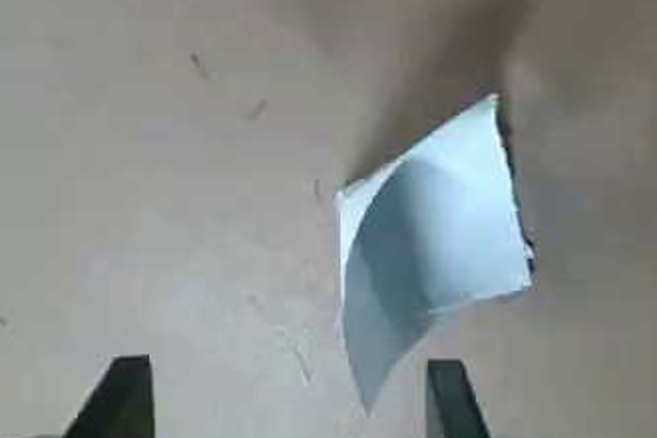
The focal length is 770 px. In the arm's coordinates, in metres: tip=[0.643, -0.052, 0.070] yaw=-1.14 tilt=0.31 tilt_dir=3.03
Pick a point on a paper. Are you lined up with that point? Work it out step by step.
Paper: pixel (437, 229)
Where the gripper would land: (337, 248)
Gap right in the image ≈ 0.025 m
Gap up in the image ≈ 0.003 m
Image right, in the arm's axes = (cos(yaw), sin(yaw)) = (cos(-1.14), sin(-1.14)) = (0.418, -0.909)
Image up, in the arm's axes = (-sin(yaw), cos(yaw)) = (0.909, 0.418)
Move = gap right × image right + gap up × image up = 0.025 × (0.418, -0.909) + 0.003 × (0.909, 0.418) = (0.013, -0.021) m
New position = tip + move = (0.643, -0.052) + (0.013, -0.021) = (0.656, -0.073) m
Distance to move = √(0.013² + (-0.021)²) = 0.025 m
Lined up (within 0.02 m)? 0.025 ≥ 0.02, so no
